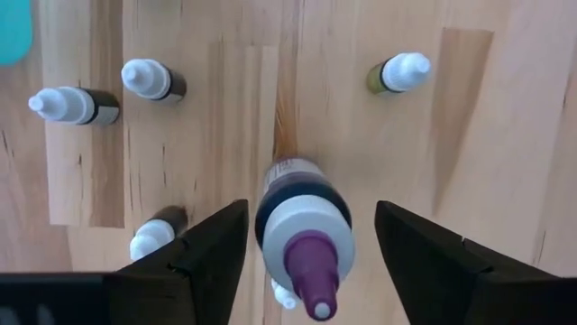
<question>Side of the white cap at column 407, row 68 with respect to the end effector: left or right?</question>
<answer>right</answer>
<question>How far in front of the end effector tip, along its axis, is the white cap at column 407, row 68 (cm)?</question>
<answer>about 4.1 centimeters</answer>
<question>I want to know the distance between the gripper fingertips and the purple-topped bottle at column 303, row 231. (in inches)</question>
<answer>about 1.2 inches</answer>
